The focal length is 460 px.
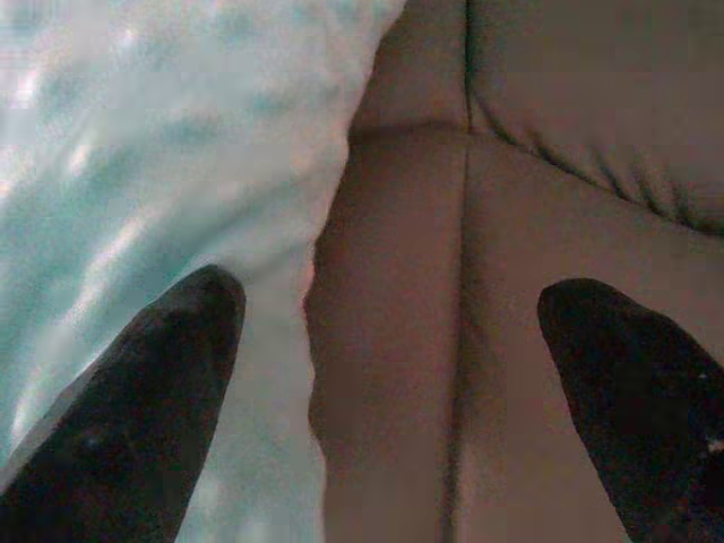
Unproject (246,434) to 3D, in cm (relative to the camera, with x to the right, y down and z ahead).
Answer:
(-2.7, 3.8, 10.2)

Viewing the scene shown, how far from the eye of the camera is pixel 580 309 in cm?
8.7

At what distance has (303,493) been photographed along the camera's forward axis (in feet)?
0.363

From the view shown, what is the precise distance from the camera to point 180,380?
7.0 centimetres

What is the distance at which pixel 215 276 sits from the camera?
9.4 centimetres

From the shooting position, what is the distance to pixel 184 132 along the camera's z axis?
0.104 meters

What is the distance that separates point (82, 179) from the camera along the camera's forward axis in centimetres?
9.7

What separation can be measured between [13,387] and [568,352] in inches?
4.37

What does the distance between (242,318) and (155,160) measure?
0.040 metres

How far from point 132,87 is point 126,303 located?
1.92 inches

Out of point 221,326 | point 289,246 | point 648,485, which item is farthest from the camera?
point 289,246

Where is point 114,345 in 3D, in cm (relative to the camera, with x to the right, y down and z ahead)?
(-3.9, 1.3, 7.1)

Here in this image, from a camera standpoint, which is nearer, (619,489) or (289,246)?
(619,489)

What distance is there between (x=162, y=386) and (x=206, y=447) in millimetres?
20

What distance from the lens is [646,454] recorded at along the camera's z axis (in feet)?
0.215

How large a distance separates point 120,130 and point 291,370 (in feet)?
0.221

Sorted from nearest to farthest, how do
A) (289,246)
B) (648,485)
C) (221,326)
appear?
(648,485) < (221,326) < (289,246)

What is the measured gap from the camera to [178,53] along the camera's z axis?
107mm

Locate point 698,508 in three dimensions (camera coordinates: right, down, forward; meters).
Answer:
(0.042, 0.031, 0.058)

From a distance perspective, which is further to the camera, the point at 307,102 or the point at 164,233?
the point at 307,102

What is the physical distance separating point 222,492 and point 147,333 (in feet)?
0.159

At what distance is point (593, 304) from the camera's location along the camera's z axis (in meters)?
0.085

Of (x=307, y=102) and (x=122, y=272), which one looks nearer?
(x=122, y=272)
